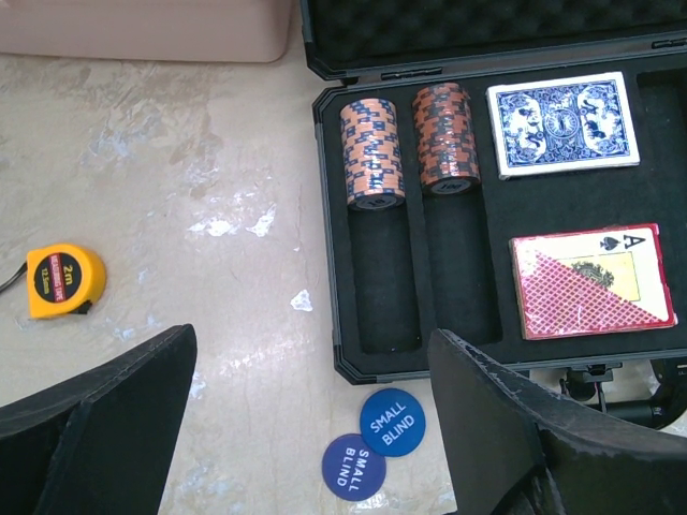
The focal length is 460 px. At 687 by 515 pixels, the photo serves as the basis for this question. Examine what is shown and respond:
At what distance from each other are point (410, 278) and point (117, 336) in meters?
0.239

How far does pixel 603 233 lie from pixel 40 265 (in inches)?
16.22

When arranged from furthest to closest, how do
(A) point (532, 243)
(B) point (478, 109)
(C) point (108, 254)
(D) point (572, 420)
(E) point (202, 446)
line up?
(C) point (108, 254) → (E) point (202, 446) → (B) point (478, 109) → (A) point (532, 243) → (D) point (572, 420)

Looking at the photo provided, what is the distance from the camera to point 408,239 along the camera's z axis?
1.080ft

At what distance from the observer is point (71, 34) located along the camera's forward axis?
362 mm

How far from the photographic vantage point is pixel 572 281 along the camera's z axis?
0.958ft

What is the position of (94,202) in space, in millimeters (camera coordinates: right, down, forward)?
(-211, -47, 386)

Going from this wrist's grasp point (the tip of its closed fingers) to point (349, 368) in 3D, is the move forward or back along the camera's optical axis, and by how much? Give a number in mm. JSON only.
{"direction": "forward", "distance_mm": 154}

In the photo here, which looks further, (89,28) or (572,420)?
(89,28)

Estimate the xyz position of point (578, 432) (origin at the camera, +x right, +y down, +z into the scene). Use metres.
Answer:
(0.036, 0.027, 0.070)

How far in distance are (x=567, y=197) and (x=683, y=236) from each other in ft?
0.301

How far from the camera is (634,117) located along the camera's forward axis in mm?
314

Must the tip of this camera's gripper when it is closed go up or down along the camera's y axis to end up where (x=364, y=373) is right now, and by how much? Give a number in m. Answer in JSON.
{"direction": "down", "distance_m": 0.050}

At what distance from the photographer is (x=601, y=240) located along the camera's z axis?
11.59 inches

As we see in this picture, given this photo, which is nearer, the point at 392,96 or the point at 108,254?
the point at 392,96

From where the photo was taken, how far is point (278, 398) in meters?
0.353

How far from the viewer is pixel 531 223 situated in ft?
1.007

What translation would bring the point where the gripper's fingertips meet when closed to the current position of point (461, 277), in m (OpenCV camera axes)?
(0.093, -0.011, 0.179)

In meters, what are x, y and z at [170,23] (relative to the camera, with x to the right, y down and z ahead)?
(-0.128, -0.172, 0.336)

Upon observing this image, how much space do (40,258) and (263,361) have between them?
196 millimetres

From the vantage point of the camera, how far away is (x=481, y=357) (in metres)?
0.115

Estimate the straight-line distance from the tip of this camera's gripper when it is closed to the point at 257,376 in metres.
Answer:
0.226

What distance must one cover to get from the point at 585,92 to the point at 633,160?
56 millimetres

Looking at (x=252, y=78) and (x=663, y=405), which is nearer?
(x=663, y=405)

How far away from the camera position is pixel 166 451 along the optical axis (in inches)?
4.77

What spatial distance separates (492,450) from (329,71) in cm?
29.4

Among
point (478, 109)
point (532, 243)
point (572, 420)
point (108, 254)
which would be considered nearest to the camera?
point (572, 420)
